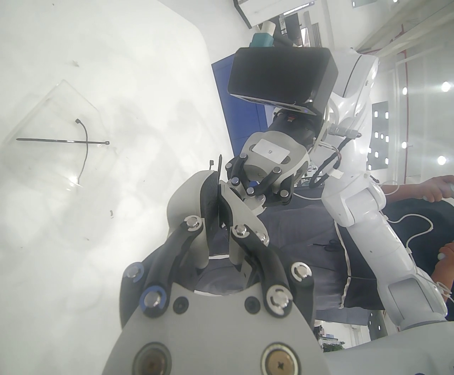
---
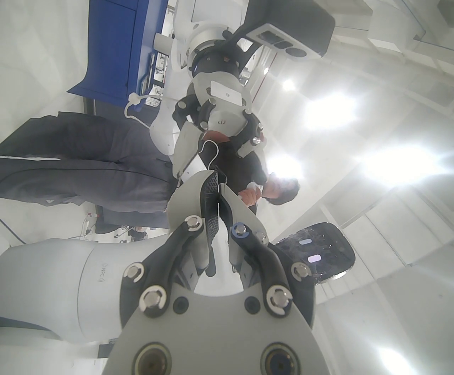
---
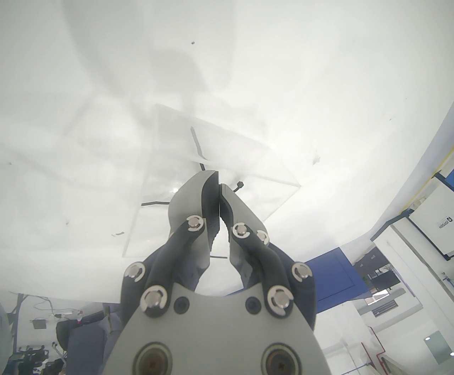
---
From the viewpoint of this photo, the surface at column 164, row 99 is 9.2 cm away.
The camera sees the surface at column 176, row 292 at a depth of 6.2 cm.
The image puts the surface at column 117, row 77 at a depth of 7.8 cm.
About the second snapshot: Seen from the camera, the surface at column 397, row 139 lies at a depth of 377.1 cm.
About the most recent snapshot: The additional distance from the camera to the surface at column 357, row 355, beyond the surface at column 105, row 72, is 492.5 cm.
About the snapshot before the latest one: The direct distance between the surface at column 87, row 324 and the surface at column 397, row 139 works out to 586.9 cm.
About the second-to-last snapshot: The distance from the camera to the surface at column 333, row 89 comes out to 518.1 cm.
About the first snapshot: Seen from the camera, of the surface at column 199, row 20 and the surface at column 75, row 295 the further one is the surface at column 199, row 20.
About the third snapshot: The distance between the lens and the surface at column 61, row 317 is 211.7 cm.
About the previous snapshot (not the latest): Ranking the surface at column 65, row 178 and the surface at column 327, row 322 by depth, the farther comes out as the surface at column 327, row 322.
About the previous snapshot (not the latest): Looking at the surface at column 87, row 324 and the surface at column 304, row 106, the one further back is the surface at column 304, row 106.
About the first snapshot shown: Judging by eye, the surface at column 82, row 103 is 21.9 cm from the camera.
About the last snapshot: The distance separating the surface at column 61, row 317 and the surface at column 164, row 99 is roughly 350.6 cm.
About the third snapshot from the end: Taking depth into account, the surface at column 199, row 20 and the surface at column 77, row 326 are 268.0 cm apart.
